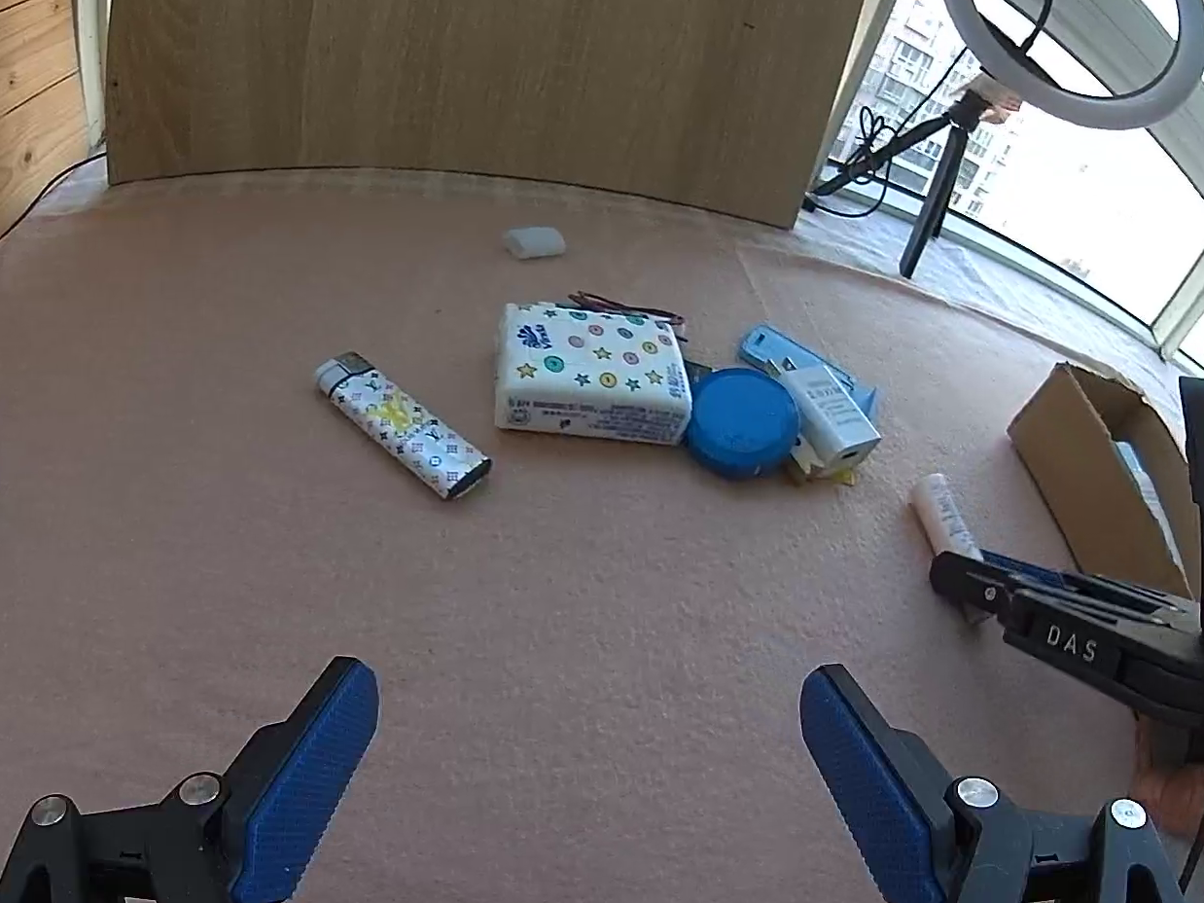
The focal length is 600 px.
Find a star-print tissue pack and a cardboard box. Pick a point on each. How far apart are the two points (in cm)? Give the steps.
Star-print tissue pack: pixel (605, 376), depth ≈ 22.5 cm
Cardboard box: pixel (1070, 428), depth ≈ 27.5 cm
Difference across the image ≈ 28.3 cm
Depth difference = 27.5 − 22.5 = 5.0 cm
Total distance = √(difference across the image² + depth difference²) = √(28.3² + 5.0²) = 28.7 cm
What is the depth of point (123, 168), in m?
0.30
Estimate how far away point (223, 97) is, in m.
0.29
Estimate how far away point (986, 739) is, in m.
0.19
